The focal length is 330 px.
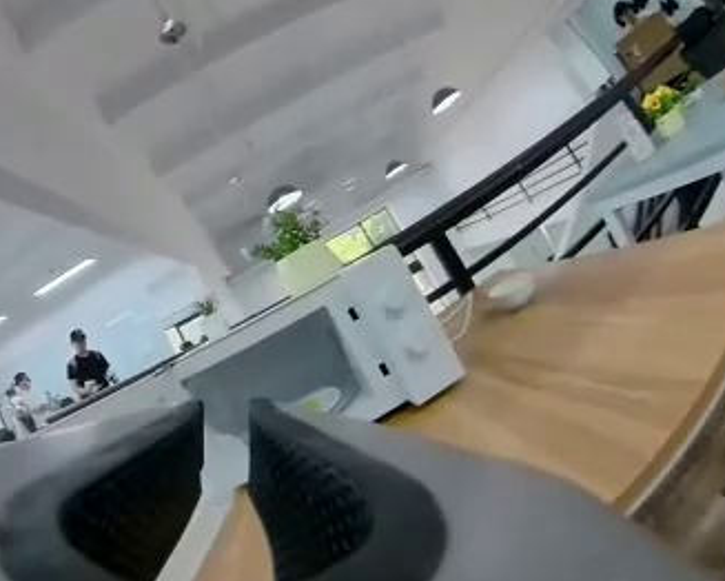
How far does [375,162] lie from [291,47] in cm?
303.5

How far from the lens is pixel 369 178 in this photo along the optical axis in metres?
6.209

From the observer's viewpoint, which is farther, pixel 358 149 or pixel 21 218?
pixel 358 149

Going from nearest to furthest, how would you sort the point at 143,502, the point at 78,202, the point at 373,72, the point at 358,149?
the point at 143,502 < the point at 78,202 < the point at 373,72 < the point at 358,149

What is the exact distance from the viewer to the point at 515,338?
2.070 ft

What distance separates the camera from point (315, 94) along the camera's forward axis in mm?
4243

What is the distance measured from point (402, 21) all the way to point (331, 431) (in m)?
5.451

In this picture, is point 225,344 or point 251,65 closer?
point 225,344

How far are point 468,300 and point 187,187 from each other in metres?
4.442

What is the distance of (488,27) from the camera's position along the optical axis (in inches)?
173.33

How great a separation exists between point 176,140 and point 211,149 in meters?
0.619

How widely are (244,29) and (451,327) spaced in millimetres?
3379

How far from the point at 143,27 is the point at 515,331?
313.4cm

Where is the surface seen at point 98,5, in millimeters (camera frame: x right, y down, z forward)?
(-1693, -2063, 1343)

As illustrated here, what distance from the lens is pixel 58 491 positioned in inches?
1.60

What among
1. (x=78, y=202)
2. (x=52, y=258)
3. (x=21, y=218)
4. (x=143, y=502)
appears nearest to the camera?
(x=143, y=502)

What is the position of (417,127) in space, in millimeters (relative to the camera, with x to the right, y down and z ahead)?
(1161, -2911, 6024)

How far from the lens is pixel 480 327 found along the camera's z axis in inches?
30.63

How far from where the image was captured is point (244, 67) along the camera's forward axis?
3017 millimetres

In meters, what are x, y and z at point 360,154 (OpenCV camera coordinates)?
(0.060, -2.368, 5.781)

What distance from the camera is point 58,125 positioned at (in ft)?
4.871

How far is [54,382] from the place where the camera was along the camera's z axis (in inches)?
144.26

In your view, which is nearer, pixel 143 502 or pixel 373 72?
pixel 143 502
